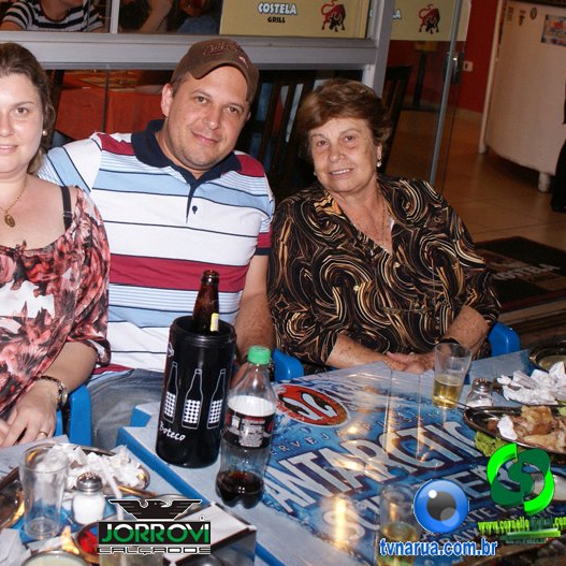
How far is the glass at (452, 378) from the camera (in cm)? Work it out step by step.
Opposite edges: (453, 341), (449, 408)
Physical size ≈ 11.9 cm
Apparent size = sqrt((453 - 449)^2 + (408 - 341)^2) = 67 px
Focal length ≈ 990 px
Depth = focal length * physical size / apparent size = 990 * 11.9 / 67 = 175.8 cm
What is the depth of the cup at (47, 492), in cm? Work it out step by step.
Opposite edges: (47, 443), (36, 540)
Physical size ≈ 12.8 cm
Apparent size = sqrt((47 - 36)^2 + (540 - 443)^2) = 98 px
Depth = focal length * physical size / apparent size = 990 * 12.8 / 98 = 129.3 cm
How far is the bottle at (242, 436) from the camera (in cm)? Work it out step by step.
Opposite edges: (258, 345), (234, 506)
Physical size ≈ 22.2 cm
Apparent size = sqrt((258 - 234)^2 + (506 - 345)^2) = 163 px
Depth = focal length * physical size / apparent size = 990 * 22.2 / 163 = 134.8 cm
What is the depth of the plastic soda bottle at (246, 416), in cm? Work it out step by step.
Opposite edges: (260, 346), (237, 505)
Physical size ≈ 21.9 cm
Apparent size = sqrt((260 - 237)^2 + (505 - 346)^2) = 161 px
Depth = focal length * physical size / apparent size = 990 * 21.9 / 161 = 134.7 cm
